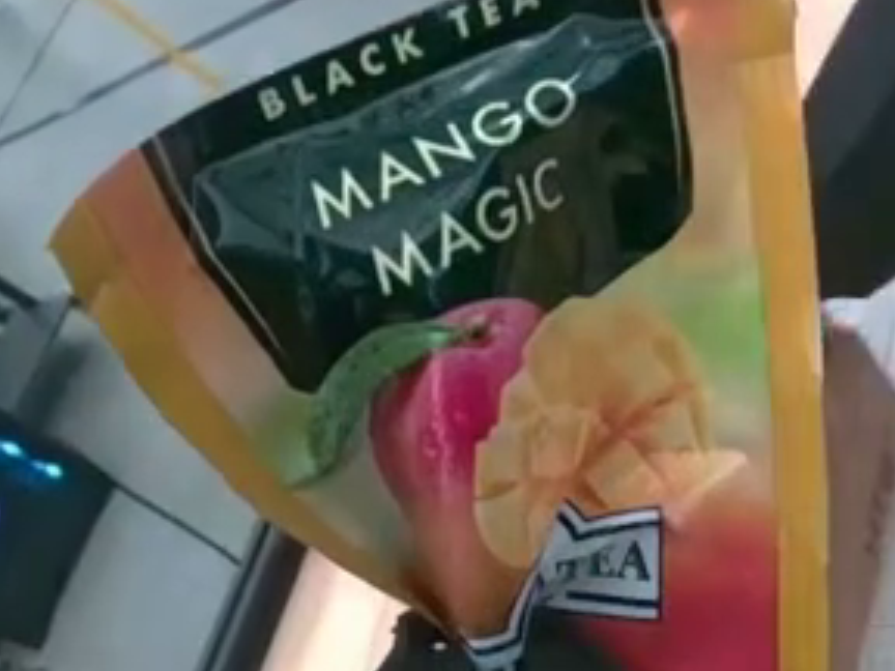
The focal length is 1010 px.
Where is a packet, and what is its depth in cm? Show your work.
Pixel: (439, 268)
Edges: (126, 357), (815, 315)
Span in the image = √((815 − 126)² + (357 − 315)²) = 690 px
Actual span ≈ 6.5 cm
Depth = focal length × actual span ÷ span in the image = 1010 × 6.5 ÷ 690 = 9.5 cm
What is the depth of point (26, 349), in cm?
291.6
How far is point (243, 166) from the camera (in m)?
0.093
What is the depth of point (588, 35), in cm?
8.8
